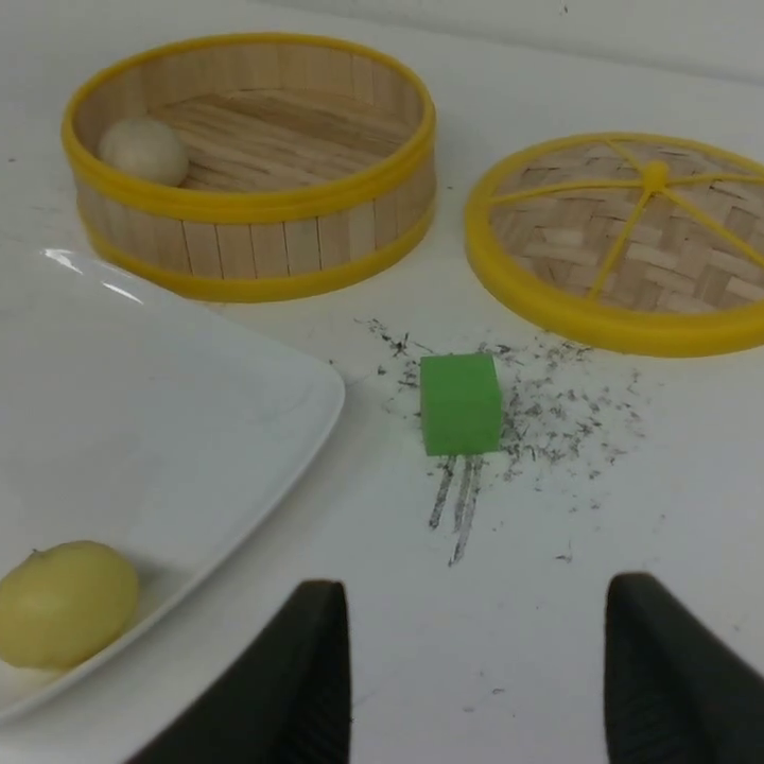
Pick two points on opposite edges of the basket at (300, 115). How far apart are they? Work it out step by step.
Real size ≈ 20.3 cm
Opposite edges: (73, 173), (433, 161)
Size in pixels = √((433 − 73)² + (173 − 161)²) = 360 px
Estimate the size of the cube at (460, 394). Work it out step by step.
Real size ≈ 4.8 cm
Opposite edges: (459, 354), (463, 455)
Size in pixels = √((463 − 459)² + (455 − 354)²) = 101 px
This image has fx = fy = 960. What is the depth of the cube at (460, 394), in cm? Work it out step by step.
Depth = focal length × real size ÷ size in pixels = 960 × 4.8 ÷ 101 = 45.6 cm
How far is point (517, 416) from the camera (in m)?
0.479
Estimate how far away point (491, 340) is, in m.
0.523
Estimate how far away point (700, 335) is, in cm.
50.7
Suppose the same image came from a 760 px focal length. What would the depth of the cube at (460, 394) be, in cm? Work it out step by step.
Depth = focal length × real size ÷ size in pixels = 760 × 4.8 ÷ 101 = 36.1 cm
